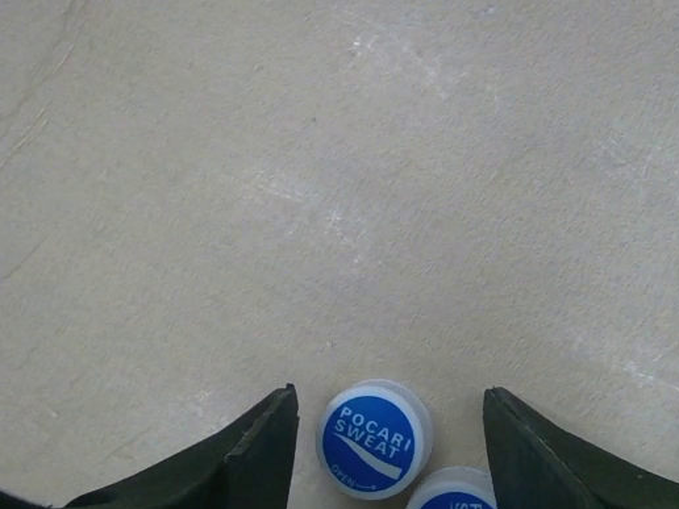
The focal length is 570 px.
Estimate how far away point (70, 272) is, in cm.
18.6
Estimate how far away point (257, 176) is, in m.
0.177
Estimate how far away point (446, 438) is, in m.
0.158
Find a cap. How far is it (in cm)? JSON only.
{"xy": [375, 426], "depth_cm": 14.8}
